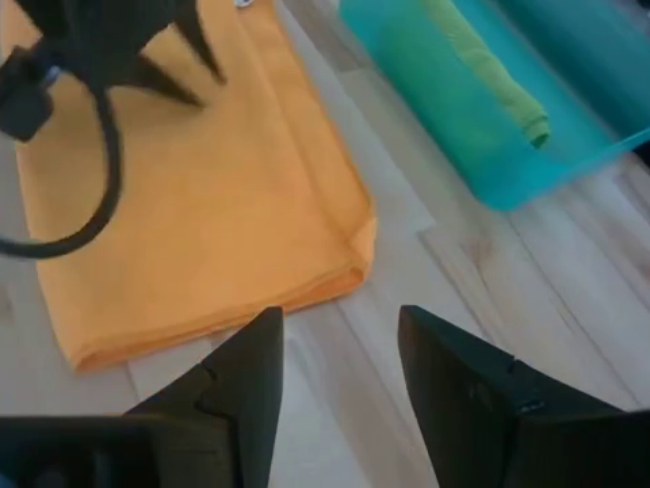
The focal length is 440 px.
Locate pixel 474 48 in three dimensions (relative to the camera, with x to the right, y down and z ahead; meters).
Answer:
(0.103, -0.135, 0.310)

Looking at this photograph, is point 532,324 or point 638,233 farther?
point 638,233

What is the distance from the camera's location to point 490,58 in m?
0.31

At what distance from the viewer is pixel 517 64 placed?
421mm

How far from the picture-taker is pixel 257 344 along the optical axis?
0.261ft

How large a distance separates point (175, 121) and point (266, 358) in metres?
0.26

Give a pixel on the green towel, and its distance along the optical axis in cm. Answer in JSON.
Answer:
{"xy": [496, 75], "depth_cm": 30.4}

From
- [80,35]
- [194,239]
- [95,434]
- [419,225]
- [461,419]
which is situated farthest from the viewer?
[419,225]

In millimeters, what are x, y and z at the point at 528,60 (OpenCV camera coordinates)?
(193, -174, 428)

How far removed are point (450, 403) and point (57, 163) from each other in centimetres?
27.0

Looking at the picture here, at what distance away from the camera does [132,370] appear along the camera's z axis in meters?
0.22

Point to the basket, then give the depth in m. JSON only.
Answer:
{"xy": [623, 115], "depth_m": 0.401}

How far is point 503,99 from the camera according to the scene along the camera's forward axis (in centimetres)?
30.0

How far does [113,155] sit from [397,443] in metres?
0.23

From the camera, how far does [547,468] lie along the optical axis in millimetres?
55

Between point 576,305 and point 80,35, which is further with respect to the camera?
point 576,305

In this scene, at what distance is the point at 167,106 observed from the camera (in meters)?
0.30

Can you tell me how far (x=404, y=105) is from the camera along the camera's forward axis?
35.5cm

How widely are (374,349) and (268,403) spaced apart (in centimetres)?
18.7
